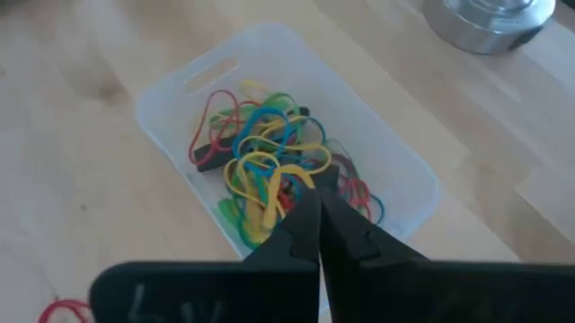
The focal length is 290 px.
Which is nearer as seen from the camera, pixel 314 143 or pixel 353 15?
pixel 314 143

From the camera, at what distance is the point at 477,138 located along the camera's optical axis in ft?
0.96

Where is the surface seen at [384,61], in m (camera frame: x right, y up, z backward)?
(0.109, 0.110, -0.323)

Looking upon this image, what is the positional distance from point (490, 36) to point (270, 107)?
9.67 inches

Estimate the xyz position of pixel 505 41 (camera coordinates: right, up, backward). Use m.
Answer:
(0.234, 0.127, -0.308)

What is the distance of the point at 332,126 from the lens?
0.29 metres

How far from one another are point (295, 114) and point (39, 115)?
0.859ft

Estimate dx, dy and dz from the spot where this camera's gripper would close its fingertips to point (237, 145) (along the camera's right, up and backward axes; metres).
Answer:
(-0.051, 0.031, -0.137)

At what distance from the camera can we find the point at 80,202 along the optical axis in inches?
10.48

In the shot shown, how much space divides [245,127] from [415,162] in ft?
0.54

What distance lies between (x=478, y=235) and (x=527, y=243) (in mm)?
43

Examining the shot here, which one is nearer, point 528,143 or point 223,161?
point 223,161

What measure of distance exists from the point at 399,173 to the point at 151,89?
0.27m

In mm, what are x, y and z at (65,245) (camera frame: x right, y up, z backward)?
(-193, -74, -253)

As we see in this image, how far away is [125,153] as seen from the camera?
0.928 ft

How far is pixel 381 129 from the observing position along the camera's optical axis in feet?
0.97

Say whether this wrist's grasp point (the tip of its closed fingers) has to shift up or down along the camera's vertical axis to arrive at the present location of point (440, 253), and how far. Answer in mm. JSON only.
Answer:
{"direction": "down", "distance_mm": 63}

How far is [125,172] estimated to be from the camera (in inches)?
10.88

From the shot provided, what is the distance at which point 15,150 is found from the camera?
0.28 metres

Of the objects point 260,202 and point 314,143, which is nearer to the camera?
point 260,202

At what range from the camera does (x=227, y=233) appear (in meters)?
0.26

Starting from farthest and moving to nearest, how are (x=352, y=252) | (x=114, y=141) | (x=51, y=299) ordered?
(x=114, y=141)
(x=51, y=299)
(x=352, y=252)

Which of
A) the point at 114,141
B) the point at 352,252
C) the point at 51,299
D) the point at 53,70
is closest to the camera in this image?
the point at 352,252

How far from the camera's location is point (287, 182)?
23.4cm

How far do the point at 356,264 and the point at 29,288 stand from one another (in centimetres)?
30.2

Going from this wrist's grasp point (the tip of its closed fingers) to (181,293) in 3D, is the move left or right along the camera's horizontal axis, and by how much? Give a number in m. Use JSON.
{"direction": "left", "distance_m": 0.023}

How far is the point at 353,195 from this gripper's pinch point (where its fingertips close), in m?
0.16
